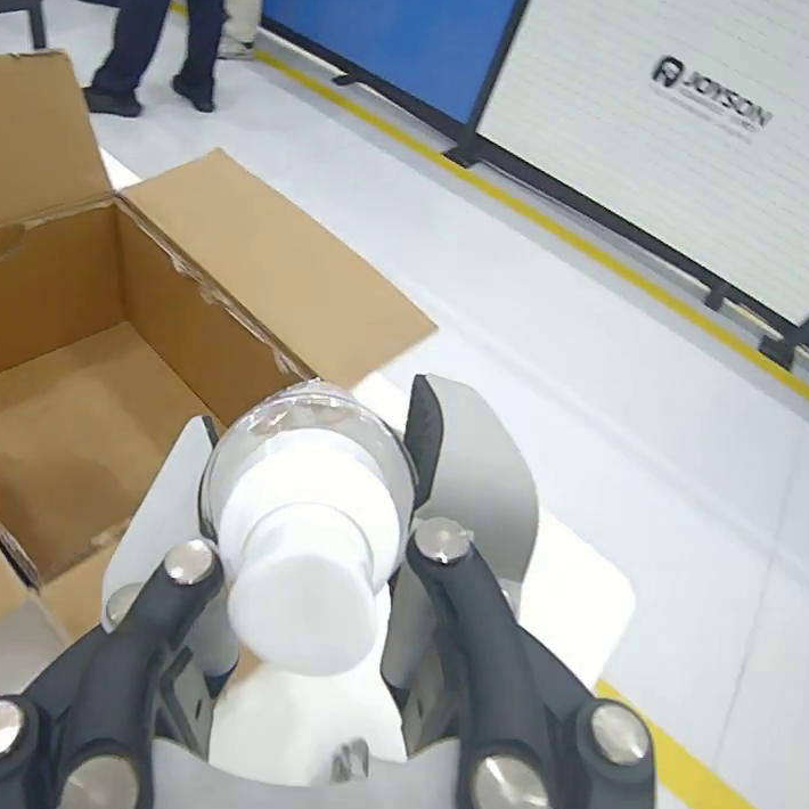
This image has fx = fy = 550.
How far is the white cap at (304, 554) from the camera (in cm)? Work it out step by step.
Real span ≈ 3.4 cm
Endpoints: (274, 666), (334, 445)
Span in the image = √((334 - 274)² + (666 - 445)²) = 229 px
Distance from the camera = focal length × real span / span in the image = 550 × 3.4 / 229 = 8.2 cm
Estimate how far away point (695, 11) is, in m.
1.703
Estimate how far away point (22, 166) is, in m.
0.455
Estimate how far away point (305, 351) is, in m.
0.430
